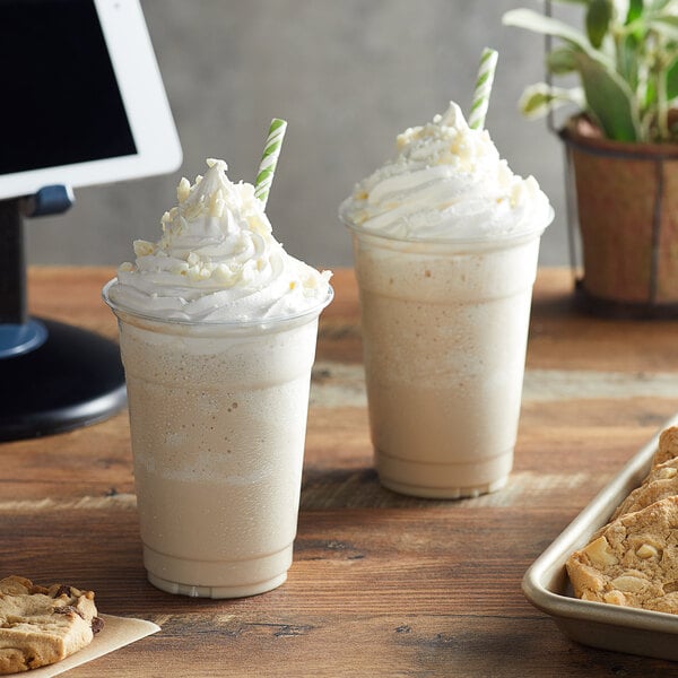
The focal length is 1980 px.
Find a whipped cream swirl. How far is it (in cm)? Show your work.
Pixel: (217, 261)
Endpoints: (124, 263), (330, 275)
Span in pixels = √((330 − 124)² + (275 − 263)²) = 206 px
Real span ≈ 8.6 cm
Depth = focal length × real span / span in pixels = 1980 × 8.6 / 206 = 82.7 cm
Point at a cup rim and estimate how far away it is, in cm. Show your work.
Pixel: (213, 322)
Endpoints: (104, 302), (319, 313)
Span in pixels = √((319 − 104)² + (313 − 302)²) = 215 px
Real span ≈ 9.0 cm
Depth = focal length × real span / span in pixels = 1980 × 9.0 / 215 = 82.9 cm
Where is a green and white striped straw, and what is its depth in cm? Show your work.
Pixel: (269, 159)
Endpoints: (259, 199), (279, 119)
Span in pixels = √((279 − 259)² + (199 − 119)²) = 82 px
Real span ≈ 3.6 cm
Depth = focal length × real span / span in pixels = 1980 × 3.6 / 82 = 86.9 cm
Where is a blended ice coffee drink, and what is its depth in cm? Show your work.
Pixel: (216, 388)
Endpoints: (216, 161), (219, 594)
Span in pixels = √((219 − 216)² + (594 − 161)²) = 433 px
Real span ≈ 18.3 cm
Depth = focal length × real span / span in pixels = 1980 × 18.3 / 433 = 83.7 cm
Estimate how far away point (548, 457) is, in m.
1.015
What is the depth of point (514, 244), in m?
0.927
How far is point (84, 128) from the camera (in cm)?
104.5
